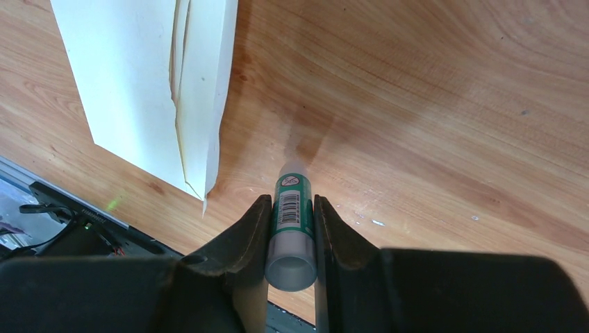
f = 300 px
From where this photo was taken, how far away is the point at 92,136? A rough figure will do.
Depth: 10 inches.
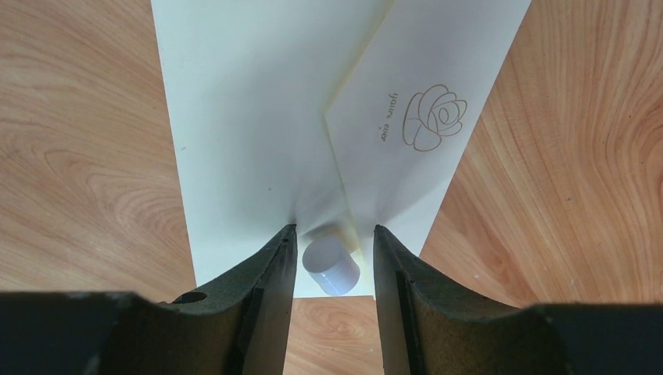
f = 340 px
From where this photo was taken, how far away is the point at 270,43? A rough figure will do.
Depth: 4 inches.
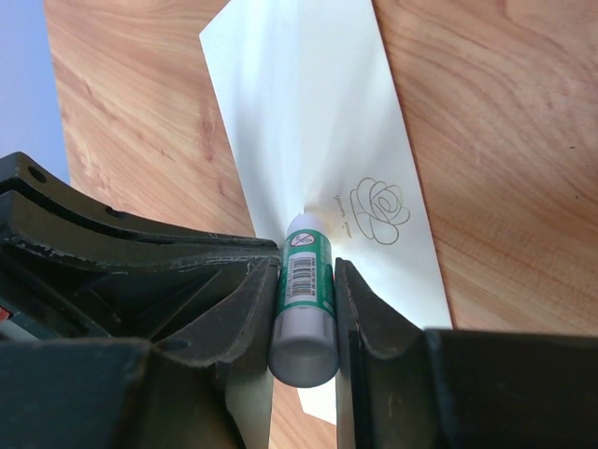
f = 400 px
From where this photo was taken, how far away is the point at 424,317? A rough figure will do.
Depth: 6 inches.
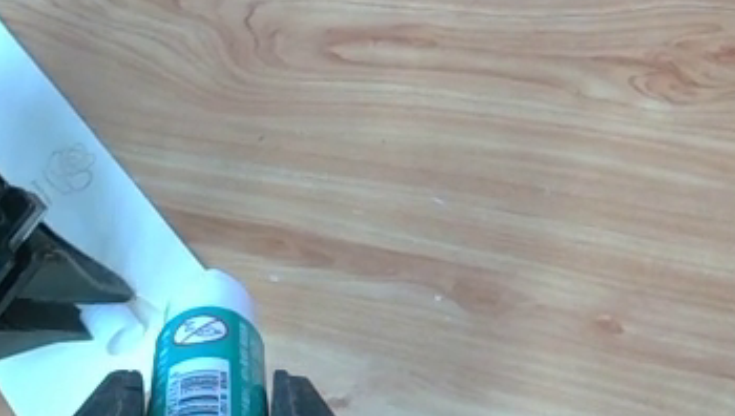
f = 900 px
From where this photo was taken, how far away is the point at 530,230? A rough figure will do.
Depth: 15 inches.
